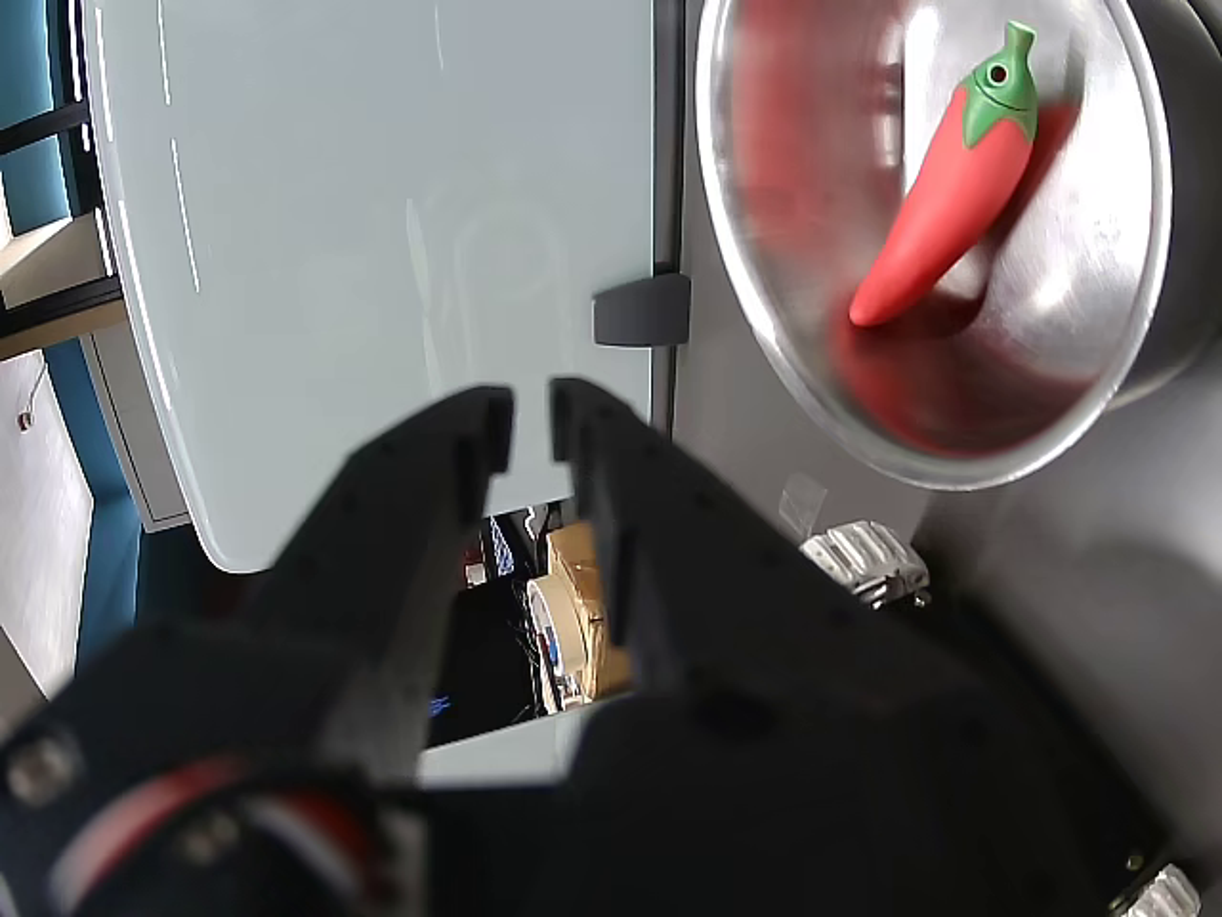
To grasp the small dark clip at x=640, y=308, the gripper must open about 4.8 centimeters.
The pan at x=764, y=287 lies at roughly 31.6 centimeters from the camera.
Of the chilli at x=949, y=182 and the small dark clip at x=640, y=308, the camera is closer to the chilli.
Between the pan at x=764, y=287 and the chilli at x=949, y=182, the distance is 8.8 centimeters.
